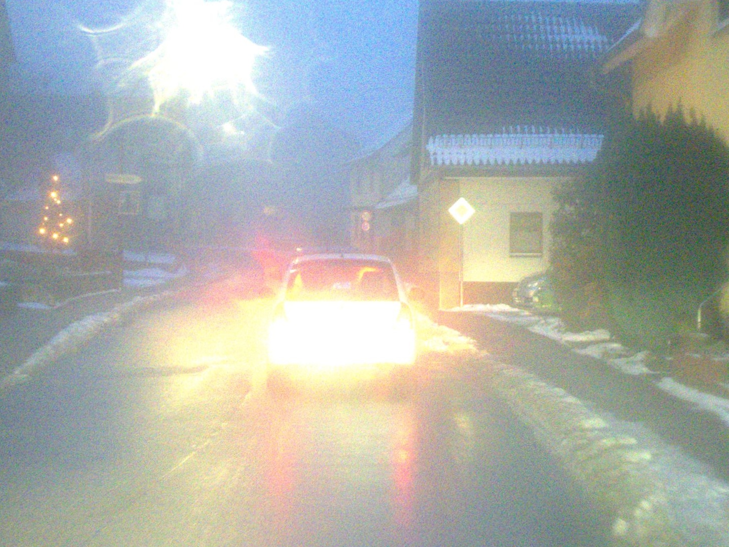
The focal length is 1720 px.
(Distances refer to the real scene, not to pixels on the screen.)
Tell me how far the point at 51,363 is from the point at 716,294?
8.20 m

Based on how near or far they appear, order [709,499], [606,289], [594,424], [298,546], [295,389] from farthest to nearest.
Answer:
1. [606,289]
2. [295,389]
3. [594,424]
4. [709,499]
5. [298,546]

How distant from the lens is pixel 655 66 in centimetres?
2818

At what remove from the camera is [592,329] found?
25747 mm

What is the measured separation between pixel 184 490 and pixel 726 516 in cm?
349

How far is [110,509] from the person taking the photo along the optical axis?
10.1 metres

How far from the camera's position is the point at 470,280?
37.7 m

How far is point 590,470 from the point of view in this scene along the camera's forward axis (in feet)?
38.1

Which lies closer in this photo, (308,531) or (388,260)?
(308,531)

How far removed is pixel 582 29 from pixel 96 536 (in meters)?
33.5

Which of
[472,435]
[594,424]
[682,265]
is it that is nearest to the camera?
[594,424]

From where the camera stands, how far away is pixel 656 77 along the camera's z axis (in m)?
28.1

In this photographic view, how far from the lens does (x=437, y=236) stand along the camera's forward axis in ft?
122

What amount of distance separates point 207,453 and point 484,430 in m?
25.3

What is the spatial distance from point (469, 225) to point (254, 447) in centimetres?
2452

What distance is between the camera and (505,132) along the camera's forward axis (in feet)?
124

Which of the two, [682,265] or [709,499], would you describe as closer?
[709,499]

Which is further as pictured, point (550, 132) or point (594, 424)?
point (550, 132)

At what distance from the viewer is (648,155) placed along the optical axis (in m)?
19.6

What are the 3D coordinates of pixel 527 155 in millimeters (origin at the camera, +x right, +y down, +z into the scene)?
(3573, -2571, 37521)

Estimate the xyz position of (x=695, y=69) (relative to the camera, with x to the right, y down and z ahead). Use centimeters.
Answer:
(488, -298, 2524)

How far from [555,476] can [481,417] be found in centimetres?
2598

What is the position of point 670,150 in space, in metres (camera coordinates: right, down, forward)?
(3.46, -1.39, 19.38)
